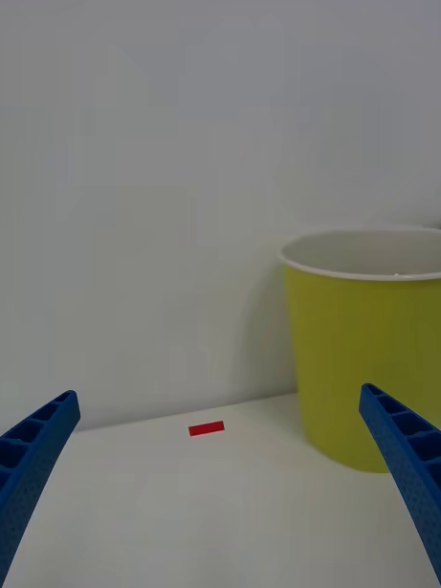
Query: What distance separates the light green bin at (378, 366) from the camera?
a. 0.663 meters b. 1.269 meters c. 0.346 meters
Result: c
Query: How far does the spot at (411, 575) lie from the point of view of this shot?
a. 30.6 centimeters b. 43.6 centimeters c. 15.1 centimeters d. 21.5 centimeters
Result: a
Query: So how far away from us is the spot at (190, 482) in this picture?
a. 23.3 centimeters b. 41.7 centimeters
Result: b
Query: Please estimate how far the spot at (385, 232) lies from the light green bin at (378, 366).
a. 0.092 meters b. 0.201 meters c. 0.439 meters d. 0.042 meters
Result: b
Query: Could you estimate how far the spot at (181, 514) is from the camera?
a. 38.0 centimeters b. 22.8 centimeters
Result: a
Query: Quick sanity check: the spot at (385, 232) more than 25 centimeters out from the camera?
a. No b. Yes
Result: b
